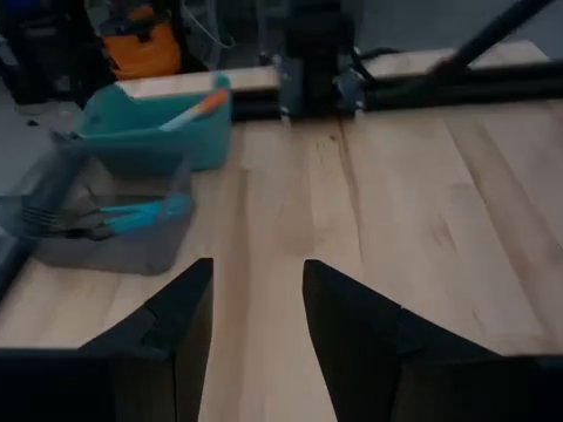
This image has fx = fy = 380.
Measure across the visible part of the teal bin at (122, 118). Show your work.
True size ≈ 21.1 cm
Edge pixels: (82, 120), (230, 133)
Size in pixels = √((230 − 82)² + (133 − 120)²) = 149 px
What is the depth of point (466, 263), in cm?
36.3
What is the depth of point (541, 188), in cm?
41.3
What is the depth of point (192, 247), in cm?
43.2
